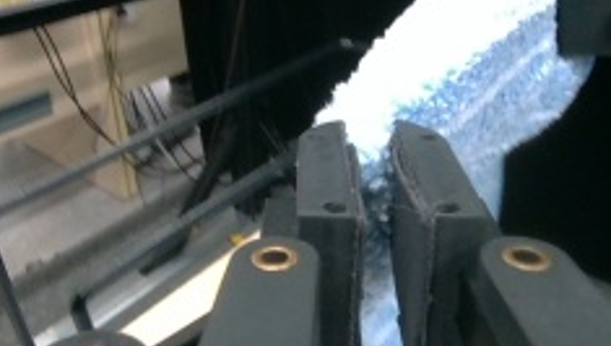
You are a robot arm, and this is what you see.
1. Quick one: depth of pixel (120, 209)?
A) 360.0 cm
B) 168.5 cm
B
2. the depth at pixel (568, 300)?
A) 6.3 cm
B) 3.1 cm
A
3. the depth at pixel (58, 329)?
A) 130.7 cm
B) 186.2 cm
A
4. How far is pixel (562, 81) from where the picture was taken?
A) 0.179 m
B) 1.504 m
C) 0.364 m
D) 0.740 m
A
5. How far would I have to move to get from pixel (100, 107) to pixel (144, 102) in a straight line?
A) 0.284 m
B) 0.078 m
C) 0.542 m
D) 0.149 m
A
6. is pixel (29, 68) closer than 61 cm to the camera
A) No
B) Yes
A
